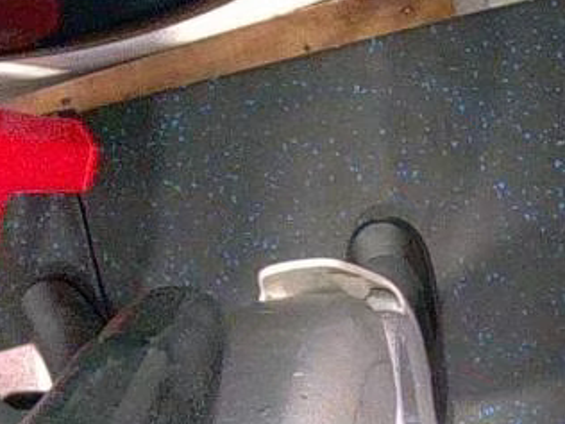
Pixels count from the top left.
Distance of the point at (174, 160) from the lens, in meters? 0.626 m
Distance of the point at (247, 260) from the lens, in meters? 0.614 m
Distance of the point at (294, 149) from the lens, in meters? 0.604 m
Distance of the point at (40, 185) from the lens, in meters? 0.582 m
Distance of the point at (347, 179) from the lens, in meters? 0.594 m
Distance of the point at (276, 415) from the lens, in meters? 0.131 m
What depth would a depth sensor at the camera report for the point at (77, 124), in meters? 0.636 m
